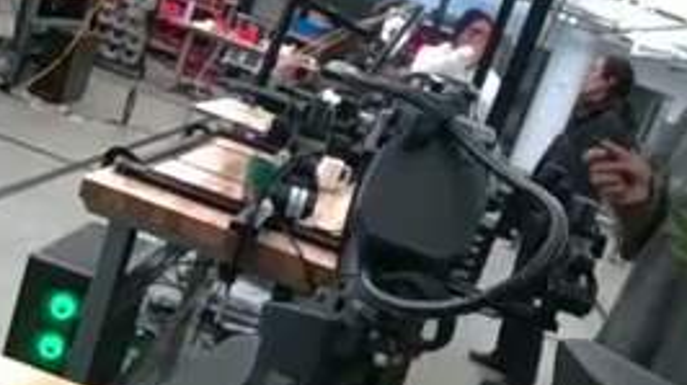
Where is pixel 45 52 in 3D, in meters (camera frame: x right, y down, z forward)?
(-2.038, -0.949, 5.759)

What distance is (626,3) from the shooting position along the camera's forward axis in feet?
17.276

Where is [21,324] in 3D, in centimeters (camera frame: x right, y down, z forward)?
(-87.2, 35.8, 224.9)

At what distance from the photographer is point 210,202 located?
2.000 m

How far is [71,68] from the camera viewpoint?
5.785 metres

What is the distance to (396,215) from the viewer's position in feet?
1.314

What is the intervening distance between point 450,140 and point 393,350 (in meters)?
0.107

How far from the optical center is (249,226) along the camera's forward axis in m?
1.851

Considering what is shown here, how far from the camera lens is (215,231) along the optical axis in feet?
6.007

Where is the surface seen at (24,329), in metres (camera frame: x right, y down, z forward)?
(-0.864, 0.372, 2.247)

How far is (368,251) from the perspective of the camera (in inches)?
15.74

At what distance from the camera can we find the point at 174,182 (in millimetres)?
2042

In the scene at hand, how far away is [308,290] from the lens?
5.944ft

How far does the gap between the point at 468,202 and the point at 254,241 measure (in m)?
1.442
